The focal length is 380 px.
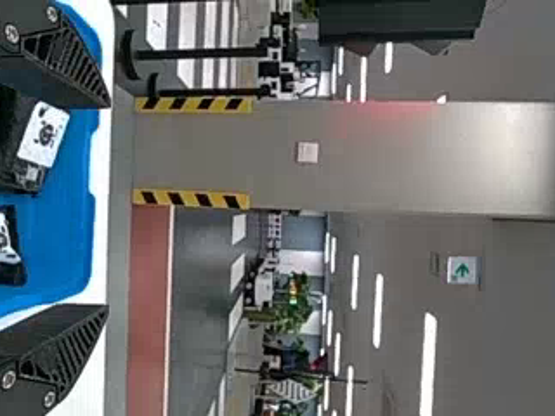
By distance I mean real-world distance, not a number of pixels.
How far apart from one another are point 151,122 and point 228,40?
3880mm

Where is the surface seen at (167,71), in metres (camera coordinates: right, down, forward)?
(-0.925, -1.141, 3.055)

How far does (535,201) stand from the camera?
2325mm

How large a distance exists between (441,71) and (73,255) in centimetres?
473.1

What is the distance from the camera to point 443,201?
2351 millimetres

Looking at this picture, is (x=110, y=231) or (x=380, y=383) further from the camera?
(x=380, y=383)

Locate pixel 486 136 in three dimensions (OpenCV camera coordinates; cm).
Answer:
(123.7, -43.1, 234.6)

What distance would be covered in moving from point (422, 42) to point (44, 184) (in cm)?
190.8

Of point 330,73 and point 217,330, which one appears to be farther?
point 330,73

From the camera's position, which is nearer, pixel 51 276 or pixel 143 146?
pixel 51 276

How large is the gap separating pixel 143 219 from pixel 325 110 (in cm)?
158.0

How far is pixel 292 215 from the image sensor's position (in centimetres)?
1541.3

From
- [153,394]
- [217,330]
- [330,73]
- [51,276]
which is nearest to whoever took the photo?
[51,276]

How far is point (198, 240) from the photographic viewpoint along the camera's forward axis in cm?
447.3

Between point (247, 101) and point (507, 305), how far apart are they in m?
2.400

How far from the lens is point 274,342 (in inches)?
501.78

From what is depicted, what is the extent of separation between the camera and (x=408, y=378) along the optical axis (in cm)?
503.7

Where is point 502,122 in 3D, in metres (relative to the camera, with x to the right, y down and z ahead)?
(1.325, -0.512, 2.344)

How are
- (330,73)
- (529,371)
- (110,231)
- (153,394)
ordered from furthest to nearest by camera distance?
(330,73) → (153,394) → (529,371) → (110,231)

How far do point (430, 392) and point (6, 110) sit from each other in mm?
4808

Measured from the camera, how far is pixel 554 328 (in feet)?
7.906

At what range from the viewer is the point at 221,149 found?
2418 mm

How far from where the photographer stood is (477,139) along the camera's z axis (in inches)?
92.48
